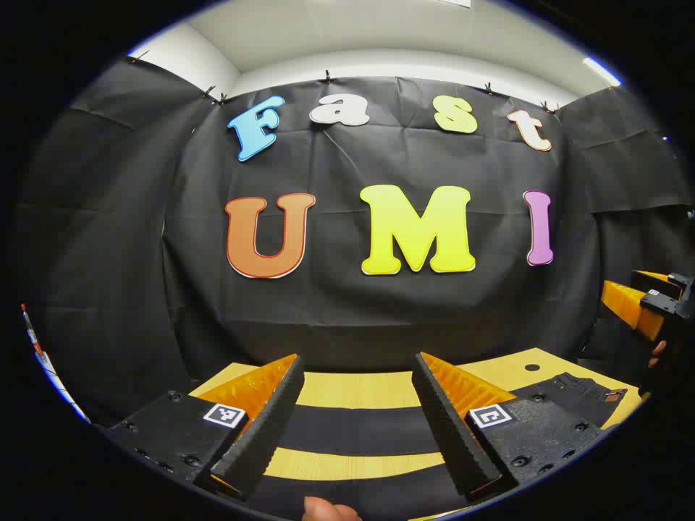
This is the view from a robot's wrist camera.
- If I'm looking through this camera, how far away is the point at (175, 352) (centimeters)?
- approximately 59.7 cm
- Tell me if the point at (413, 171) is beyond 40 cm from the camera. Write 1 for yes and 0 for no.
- 1
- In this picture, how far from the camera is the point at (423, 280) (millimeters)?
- approximately 607 mm
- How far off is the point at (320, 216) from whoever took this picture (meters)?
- approximately 0.661 m
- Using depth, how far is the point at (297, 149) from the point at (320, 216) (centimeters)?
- approximately 29.5 cm
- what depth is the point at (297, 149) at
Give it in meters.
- approximately 0.686 m
